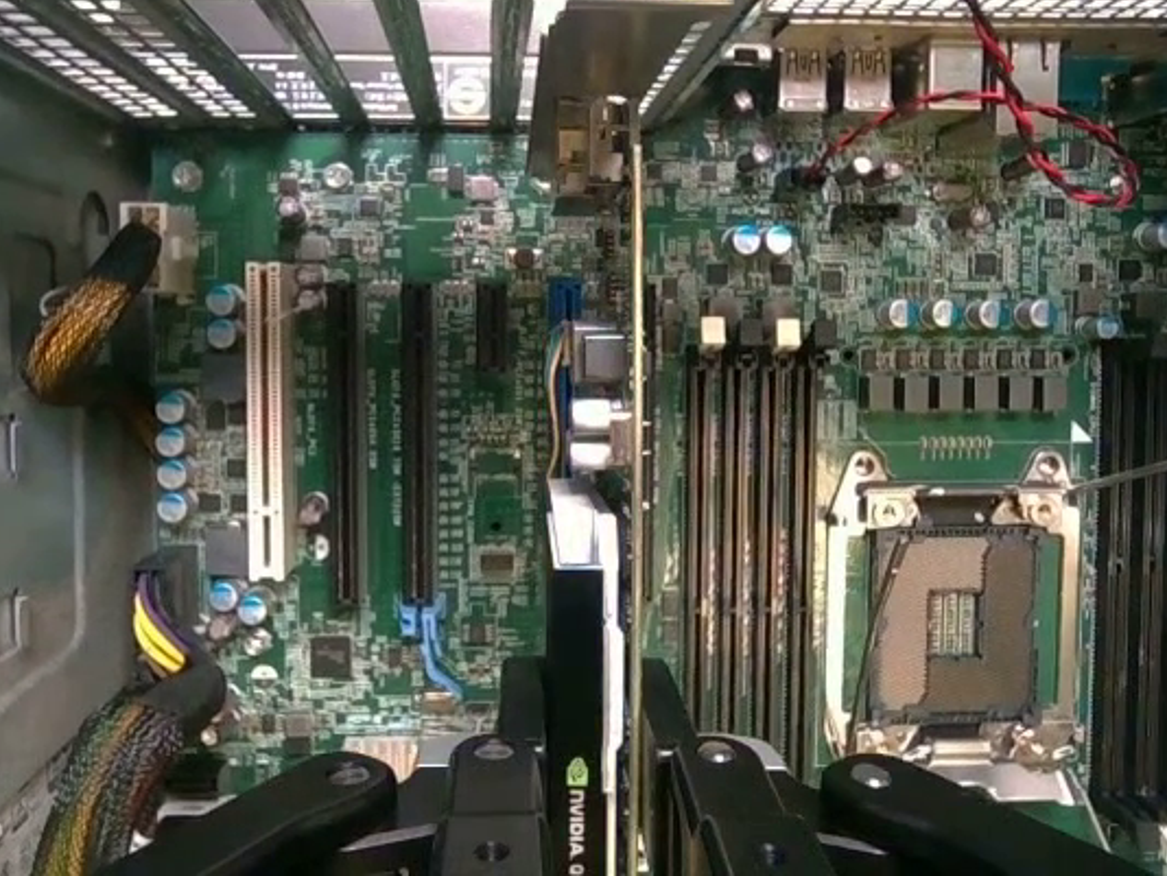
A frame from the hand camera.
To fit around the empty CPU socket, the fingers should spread 47mm.
